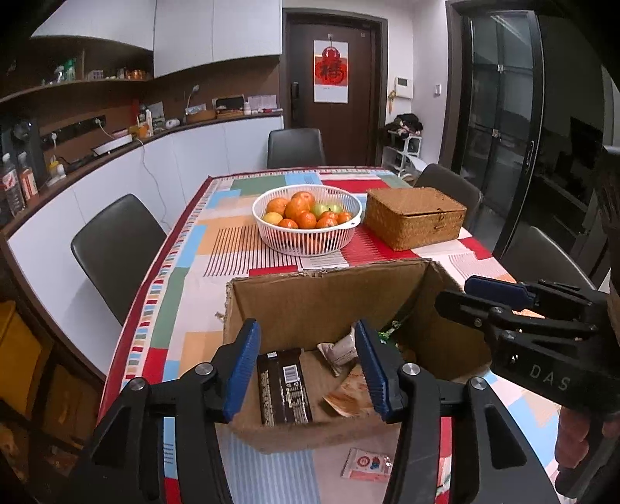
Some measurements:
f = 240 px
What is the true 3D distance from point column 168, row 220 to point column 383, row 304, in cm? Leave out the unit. 162.5
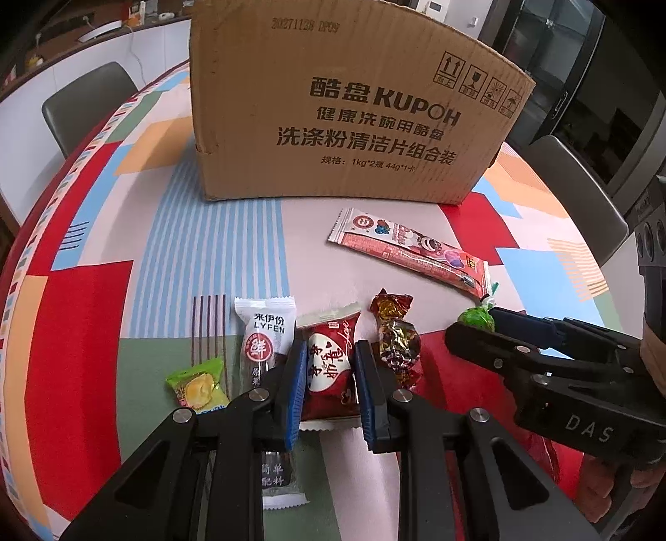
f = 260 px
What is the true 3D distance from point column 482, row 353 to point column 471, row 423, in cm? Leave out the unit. 5.5
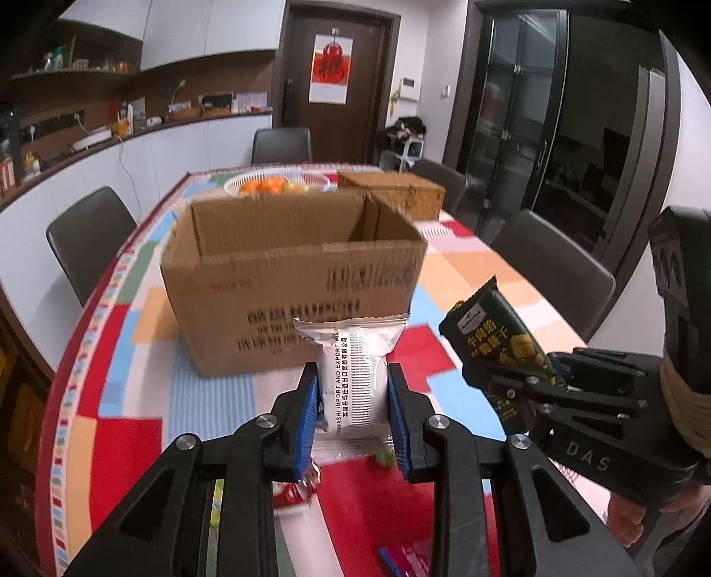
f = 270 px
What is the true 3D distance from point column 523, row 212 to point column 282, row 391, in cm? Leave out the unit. 74.5
